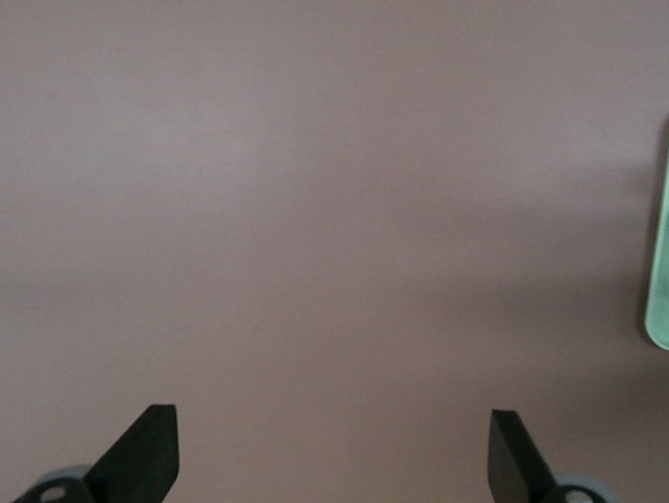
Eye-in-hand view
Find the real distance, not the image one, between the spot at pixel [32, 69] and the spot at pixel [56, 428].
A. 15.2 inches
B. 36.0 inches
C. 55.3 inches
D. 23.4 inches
A
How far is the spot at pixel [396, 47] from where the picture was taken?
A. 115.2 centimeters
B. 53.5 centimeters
B
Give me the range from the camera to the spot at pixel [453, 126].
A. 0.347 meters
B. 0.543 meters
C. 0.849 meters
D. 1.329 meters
B
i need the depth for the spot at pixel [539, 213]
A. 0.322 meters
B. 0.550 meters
B
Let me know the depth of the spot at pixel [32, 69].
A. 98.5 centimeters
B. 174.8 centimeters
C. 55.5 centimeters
C
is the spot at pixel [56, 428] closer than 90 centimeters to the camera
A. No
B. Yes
B
